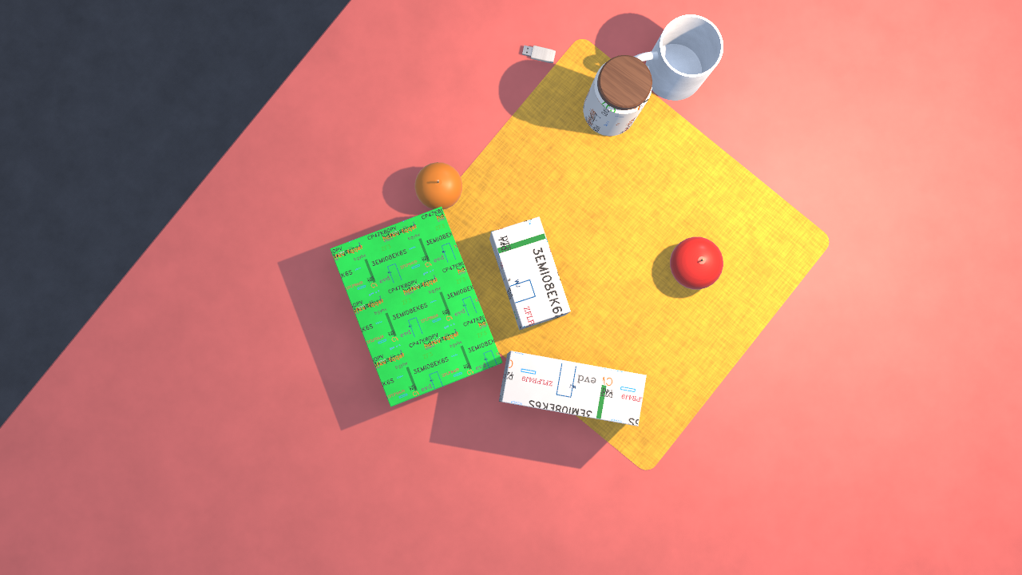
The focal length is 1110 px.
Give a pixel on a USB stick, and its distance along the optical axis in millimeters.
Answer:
[539, 53], 1456 millimeters

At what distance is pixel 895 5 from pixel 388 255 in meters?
0.76

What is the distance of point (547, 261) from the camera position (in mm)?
1369

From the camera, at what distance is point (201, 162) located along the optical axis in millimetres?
2212

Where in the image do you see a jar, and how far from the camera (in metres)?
(617,95), 1.317 metres

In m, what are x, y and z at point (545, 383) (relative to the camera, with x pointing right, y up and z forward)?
(0.042, -0.115, 1.330)

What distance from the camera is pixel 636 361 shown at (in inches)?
56.35

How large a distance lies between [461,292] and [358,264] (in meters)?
0.13

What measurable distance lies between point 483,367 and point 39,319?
1.20 meters

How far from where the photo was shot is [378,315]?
1.36 meters

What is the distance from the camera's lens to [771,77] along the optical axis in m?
1.48

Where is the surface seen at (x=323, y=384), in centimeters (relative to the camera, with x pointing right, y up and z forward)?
(-23.7, -12.3, 141.0)

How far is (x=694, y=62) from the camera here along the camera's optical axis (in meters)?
1.47

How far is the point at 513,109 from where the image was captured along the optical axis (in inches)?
57.28

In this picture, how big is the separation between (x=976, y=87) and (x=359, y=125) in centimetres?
82.3

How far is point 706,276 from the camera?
1.39 m

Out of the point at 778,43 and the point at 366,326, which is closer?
the point at 366,326

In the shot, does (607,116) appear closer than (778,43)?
Yes
